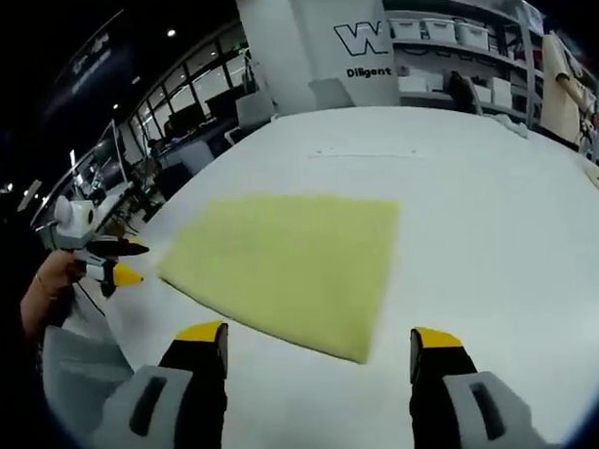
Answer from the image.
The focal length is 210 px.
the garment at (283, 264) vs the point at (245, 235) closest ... the garment at (283, 264)
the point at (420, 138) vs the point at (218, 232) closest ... the point at (218, 232)
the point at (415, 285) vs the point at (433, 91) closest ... the point at (415, 285)
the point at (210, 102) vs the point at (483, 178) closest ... the point at (483, 178)
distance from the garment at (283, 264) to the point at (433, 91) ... 2335 millimetres
